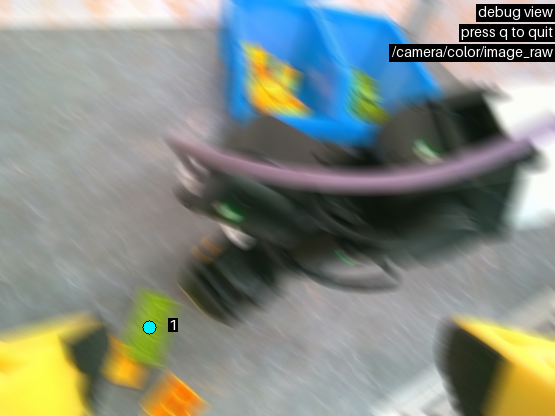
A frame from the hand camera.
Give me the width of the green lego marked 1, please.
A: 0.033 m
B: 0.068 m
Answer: A: 0.033 m
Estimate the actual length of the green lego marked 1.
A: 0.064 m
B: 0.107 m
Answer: A: 0.064 m
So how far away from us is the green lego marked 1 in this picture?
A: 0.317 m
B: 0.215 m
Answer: A: 0.317 m
